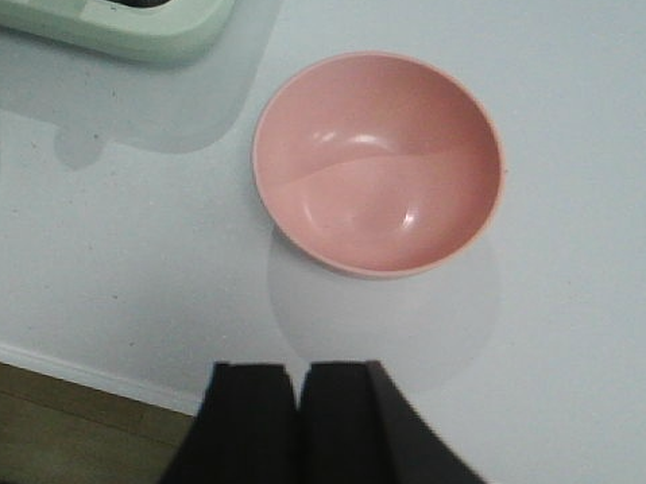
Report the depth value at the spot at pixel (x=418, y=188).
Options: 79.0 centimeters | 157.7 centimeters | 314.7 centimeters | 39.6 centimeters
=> 39.6 centimeters
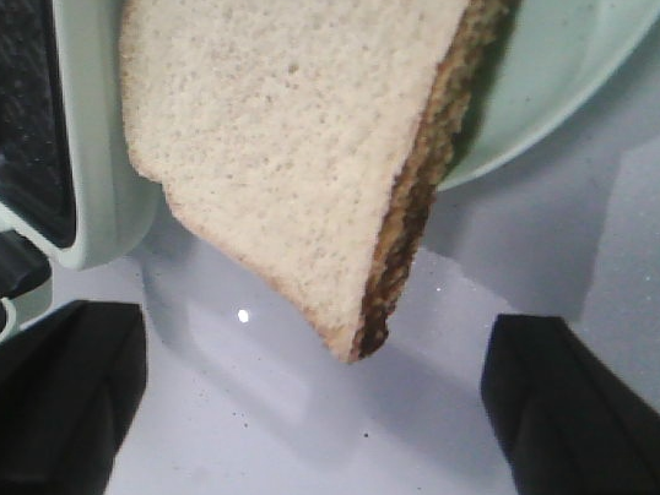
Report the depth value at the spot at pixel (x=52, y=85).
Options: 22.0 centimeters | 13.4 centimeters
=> 22.0 centimeters
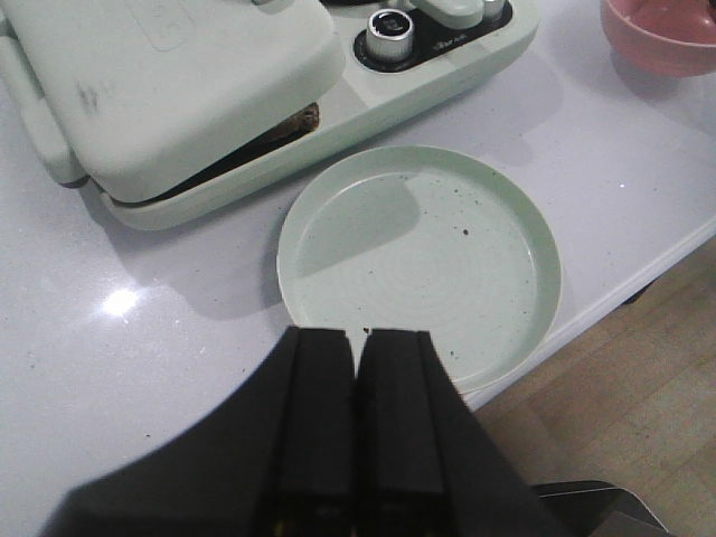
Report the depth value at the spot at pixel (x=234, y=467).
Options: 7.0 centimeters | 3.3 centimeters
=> 7.0 centimeters
